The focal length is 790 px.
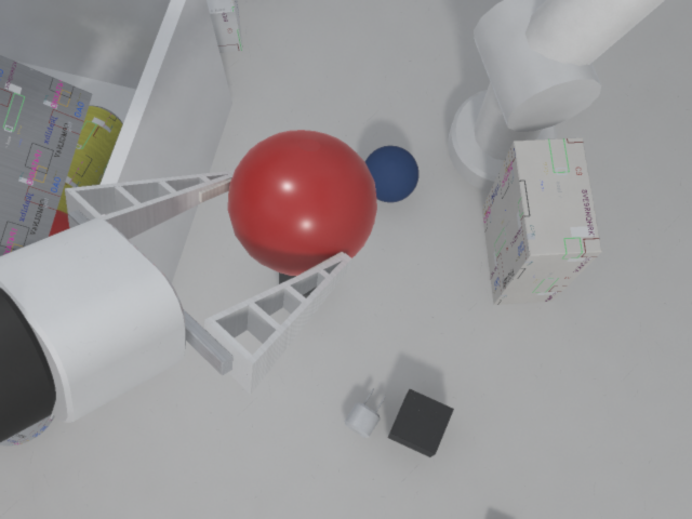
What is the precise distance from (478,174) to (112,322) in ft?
1.771

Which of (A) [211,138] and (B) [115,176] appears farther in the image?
(A) [211,138]

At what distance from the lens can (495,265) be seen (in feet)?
2.492

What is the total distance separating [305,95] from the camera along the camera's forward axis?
0.849 m

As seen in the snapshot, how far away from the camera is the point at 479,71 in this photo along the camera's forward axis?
2.822 ft

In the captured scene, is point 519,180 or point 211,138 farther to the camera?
point 211,138

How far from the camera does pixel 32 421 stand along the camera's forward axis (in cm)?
30.8

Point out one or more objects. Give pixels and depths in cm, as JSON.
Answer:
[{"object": "cube", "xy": [421, 423], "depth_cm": 70.1}, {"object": "ball", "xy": [393, 173], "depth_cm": 76.3}]

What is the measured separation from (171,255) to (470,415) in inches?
12.68

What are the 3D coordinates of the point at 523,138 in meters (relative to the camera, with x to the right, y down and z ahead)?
(0.167, -0.113, 0.746)

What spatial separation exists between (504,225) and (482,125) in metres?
0.109

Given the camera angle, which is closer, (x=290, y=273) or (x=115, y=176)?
(x=290, y=273)

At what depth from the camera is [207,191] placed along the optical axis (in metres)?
0.410

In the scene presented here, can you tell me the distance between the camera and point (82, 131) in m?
0.763

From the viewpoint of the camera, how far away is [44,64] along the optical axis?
0.845m

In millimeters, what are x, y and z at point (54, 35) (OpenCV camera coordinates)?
(-286, -220, 779)

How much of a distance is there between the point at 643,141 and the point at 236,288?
452 millimetres

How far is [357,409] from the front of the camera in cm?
72.4
